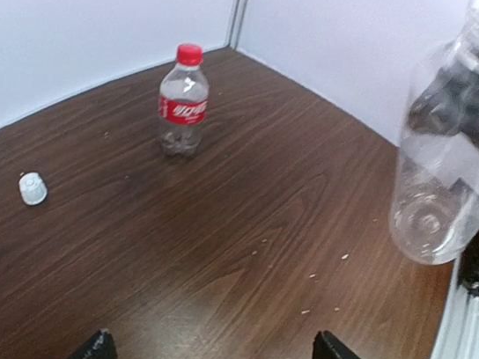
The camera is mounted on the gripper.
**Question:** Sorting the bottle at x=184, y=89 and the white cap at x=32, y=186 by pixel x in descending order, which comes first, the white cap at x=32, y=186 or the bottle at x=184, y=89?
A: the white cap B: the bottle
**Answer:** B

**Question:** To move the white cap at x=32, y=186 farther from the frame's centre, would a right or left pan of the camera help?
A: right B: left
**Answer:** A

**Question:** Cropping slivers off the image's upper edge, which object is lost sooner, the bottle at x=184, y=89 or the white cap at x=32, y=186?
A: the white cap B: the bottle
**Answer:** B

